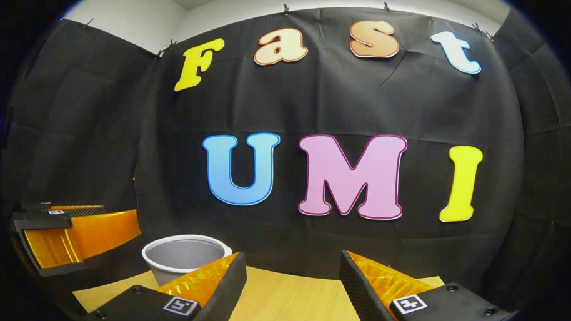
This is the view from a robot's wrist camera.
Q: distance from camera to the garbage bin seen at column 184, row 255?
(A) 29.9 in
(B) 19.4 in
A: B
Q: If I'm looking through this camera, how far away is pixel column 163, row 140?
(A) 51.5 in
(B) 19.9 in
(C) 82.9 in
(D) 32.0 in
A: D
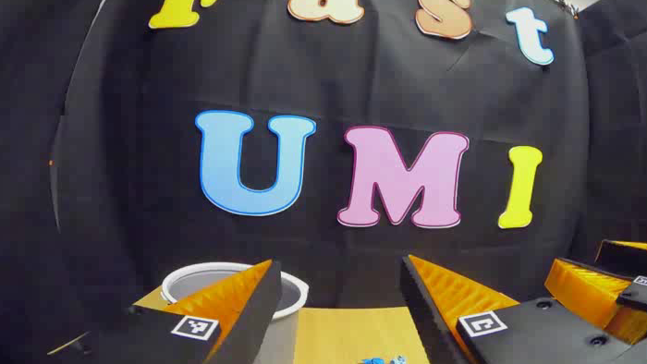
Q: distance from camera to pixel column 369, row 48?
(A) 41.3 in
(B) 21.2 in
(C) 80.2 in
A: B
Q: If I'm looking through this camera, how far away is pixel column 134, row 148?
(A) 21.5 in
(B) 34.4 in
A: A
